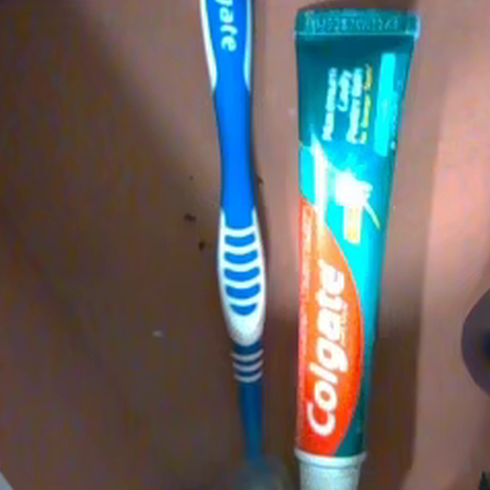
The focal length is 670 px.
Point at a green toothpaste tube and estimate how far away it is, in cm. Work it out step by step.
Position in the image: (353, 42)
Edges: (358, 11), (358, 486)
Size in the image = 486 - 11 = 475 px
Physical size ≈ 13.5 cm
Distance from the camera = focal length · physical size / size in the image = 670 · 13.5 / 475 = 19.0 cm
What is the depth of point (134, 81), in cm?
18.8
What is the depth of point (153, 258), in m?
0.196
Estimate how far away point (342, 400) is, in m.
0.185
